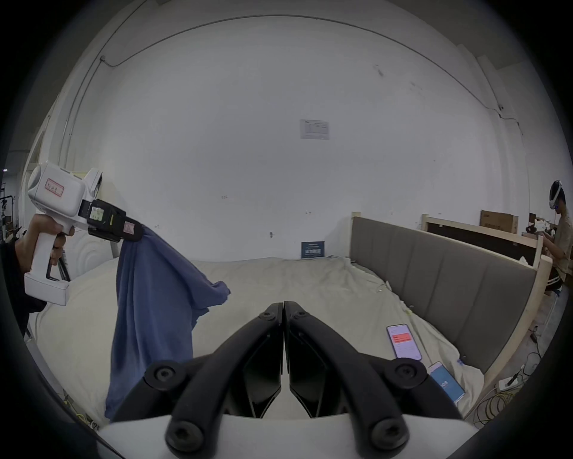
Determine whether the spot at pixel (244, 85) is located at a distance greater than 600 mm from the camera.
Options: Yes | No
Yes
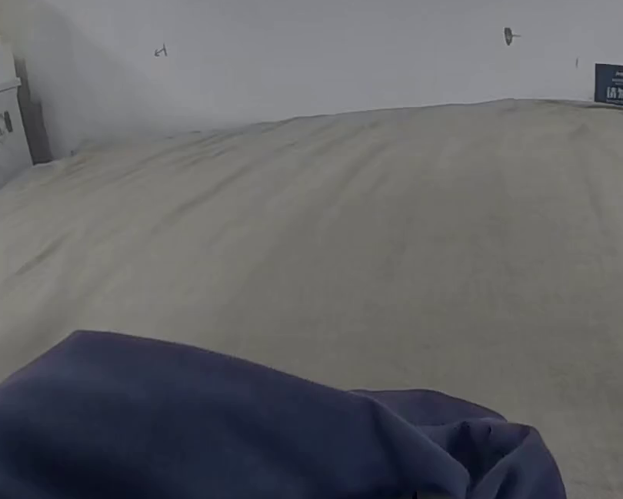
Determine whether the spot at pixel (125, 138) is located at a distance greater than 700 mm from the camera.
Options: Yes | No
Yes
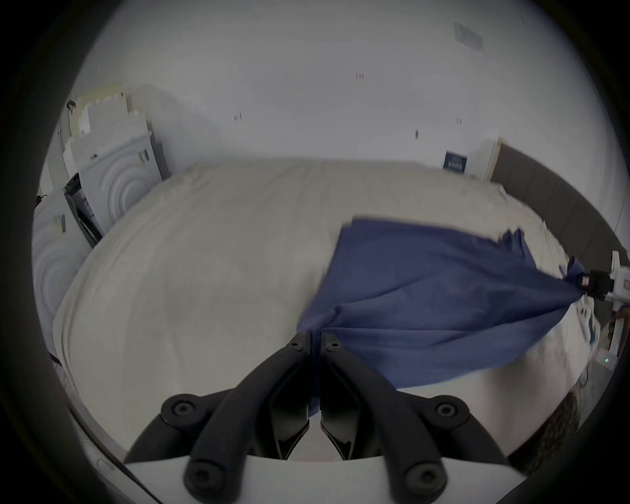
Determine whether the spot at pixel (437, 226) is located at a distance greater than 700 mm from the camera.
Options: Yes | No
No
